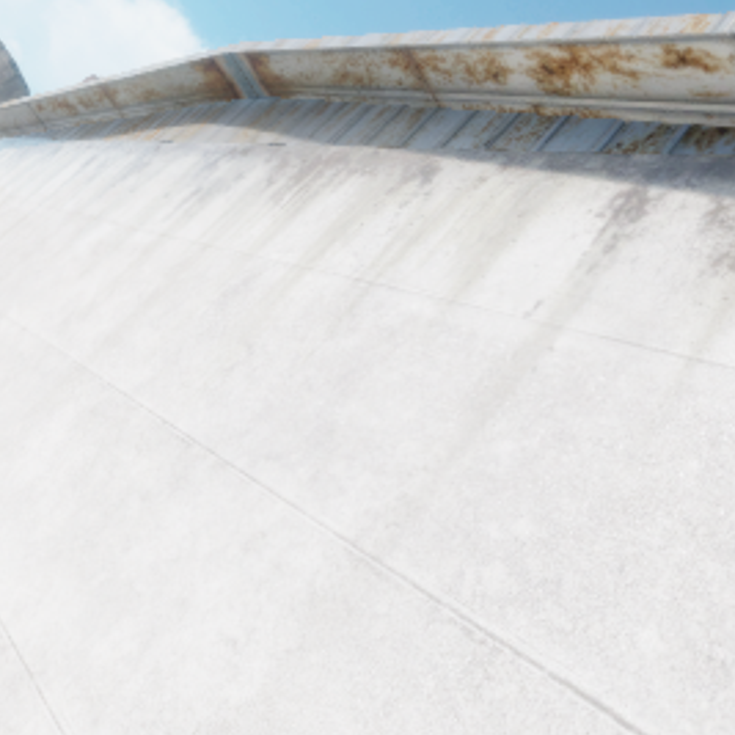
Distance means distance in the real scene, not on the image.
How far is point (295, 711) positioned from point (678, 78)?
3617mm

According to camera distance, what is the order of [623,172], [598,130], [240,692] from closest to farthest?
[240,692] < [623,172] < [598,130]

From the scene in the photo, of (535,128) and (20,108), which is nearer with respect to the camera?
(535,128)

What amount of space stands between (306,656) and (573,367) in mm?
1662

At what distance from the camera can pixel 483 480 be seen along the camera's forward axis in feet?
13.1

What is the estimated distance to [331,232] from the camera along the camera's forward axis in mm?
6180

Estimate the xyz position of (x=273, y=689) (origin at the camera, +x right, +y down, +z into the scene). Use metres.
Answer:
(-0.40, 1.19, 3.78)

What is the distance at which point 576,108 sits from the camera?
18.4 feet

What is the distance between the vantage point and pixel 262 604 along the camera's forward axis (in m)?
4.11

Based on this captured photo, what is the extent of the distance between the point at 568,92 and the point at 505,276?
1.49 m

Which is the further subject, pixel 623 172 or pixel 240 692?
pixel 623 172

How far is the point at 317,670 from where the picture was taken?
3.75 meters

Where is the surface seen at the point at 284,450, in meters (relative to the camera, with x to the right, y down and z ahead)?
(-0.45, 0.38, 4.76)

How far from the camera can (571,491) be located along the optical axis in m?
3.75

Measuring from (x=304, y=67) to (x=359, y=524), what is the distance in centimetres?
512

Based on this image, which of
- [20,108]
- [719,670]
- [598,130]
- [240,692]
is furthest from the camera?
[20,108]

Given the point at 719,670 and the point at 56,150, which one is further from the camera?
the point at 56,150

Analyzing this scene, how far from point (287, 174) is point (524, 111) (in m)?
2.17

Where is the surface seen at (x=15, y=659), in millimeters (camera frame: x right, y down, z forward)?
(-1788, 1404, 4653)

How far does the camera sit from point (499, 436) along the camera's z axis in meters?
4.12

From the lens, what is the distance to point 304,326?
5.50 metres

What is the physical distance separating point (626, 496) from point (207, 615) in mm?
1885

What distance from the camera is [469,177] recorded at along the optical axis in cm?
579
